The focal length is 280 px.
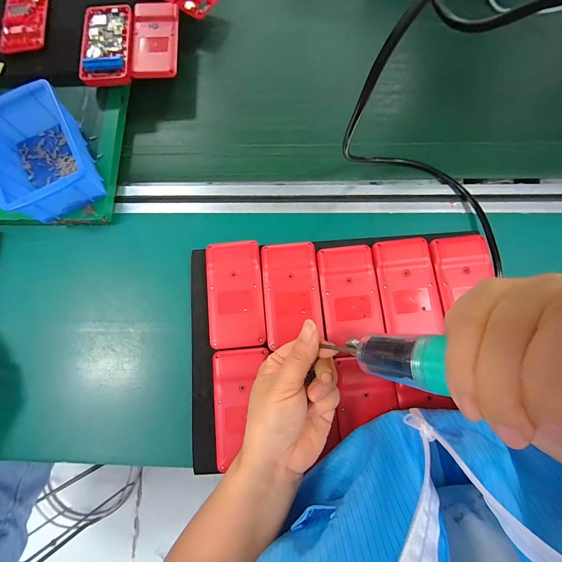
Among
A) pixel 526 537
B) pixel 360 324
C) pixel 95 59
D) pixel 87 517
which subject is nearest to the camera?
pixel 526 537

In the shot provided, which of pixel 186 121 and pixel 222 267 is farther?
pixel 186 121

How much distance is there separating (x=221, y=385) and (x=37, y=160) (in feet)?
1.228

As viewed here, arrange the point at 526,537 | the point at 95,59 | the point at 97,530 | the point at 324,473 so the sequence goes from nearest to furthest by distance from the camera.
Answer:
the point at 526,537
the point at 324,473
the point at 95,59
the point at 97,530

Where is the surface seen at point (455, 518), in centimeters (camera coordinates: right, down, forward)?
(12.8, 17.5, 20.6)

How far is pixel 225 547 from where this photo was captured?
0.203m

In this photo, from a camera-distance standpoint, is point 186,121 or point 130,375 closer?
point 130,375

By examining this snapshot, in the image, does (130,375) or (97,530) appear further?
(97,530)

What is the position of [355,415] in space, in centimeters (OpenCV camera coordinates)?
(7.5, 13.6, 28.3)

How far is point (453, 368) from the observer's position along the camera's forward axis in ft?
0.393

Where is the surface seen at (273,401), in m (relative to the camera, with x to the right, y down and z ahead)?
(-0.006, 0.092, 0.212)

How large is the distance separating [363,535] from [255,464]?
0.082 meters

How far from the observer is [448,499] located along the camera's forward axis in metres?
0.215

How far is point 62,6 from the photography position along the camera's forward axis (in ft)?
1.397

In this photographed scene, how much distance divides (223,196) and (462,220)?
0.307m

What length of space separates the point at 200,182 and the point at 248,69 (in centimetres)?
19.7

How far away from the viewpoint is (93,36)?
1.283 ft

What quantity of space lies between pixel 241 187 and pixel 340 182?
5.17 inches

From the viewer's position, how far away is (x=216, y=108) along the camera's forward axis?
1.360 ft

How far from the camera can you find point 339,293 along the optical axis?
1.027 ft

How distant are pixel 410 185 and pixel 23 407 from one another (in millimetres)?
550

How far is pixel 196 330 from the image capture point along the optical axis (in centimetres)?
32.4

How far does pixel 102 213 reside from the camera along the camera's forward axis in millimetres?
351
